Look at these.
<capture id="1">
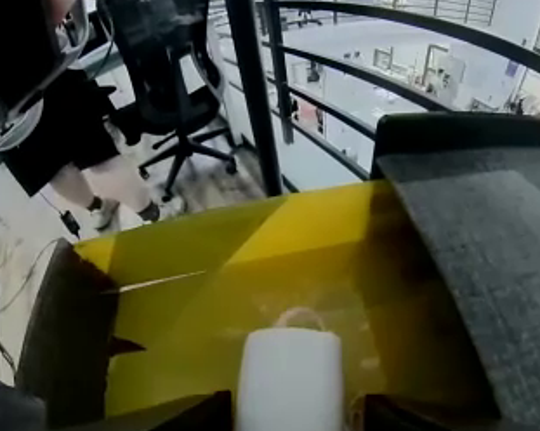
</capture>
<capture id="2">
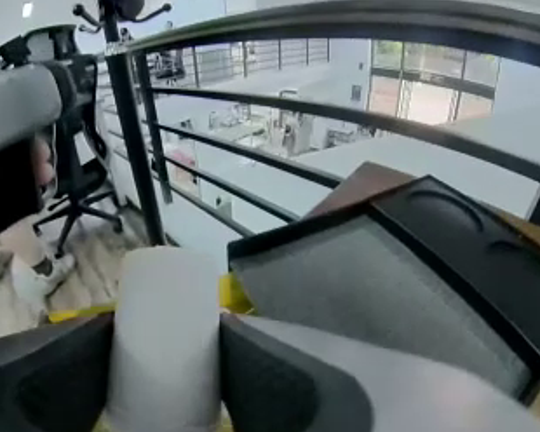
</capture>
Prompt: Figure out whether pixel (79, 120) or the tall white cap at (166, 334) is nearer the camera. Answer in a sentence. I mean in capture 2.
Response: The tall white cap at (166, 334) is closer.

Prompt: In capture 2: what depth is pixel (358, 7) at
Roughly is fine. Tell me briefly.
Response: About 41 centimetres.

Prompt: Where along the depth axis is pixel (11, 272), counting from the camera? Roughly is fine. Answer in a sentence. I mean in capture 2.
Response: It's about 101 centimetres away.

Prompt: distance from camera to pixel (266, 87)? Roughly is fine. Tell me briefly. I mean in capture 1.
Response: 57 centimetres.

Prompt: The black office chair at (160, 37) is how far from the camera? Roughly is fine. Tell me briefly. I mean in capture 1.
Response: 94 centimetres from the camera.

